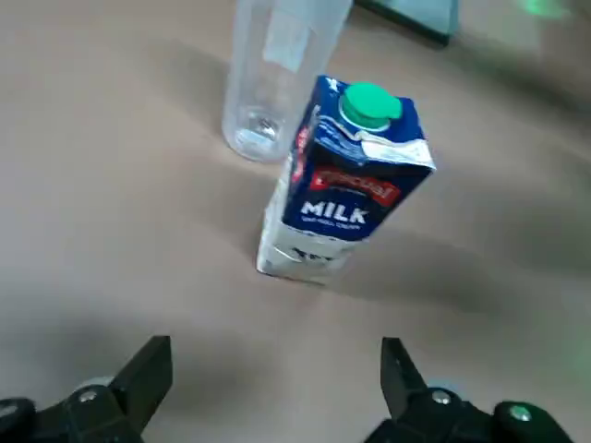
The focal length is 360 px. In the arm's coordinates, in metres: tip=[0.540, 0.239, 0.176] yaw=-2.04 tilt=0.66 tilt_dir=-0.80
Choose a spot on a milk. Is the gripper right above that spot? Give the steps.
Milk: pixel (347, 180)
Going straight down, the gripper lands at: (240, 378)
Error right in the image: about 0.040 m
Error up in the image: about 0.094 m
Image right, in the arm's axes = (cos(yaw), sin(yaw)) = (cos(-2.04), sin(-2.04)) = (-0.452, -0.892)
Image up, in the arm's axes = (-sin(yaw), cos(yaw)) = (0.892, -0.452)
Move = error right * image right + error up * image up = 0.040 * (-0.452, -0.892) + 0.094 * (0.892, -0.452) = (0.066, -0.078) m
New position = tip + move = (0.540, 0.239) + (0.066, -0.078) = (0.606, 0.161) m
Distance to move = sqrt(0.066^2 + (-0.078)^2) = 0.102 m
Lined up (within 0.02 m)? 0.102 >= 0.02, so no
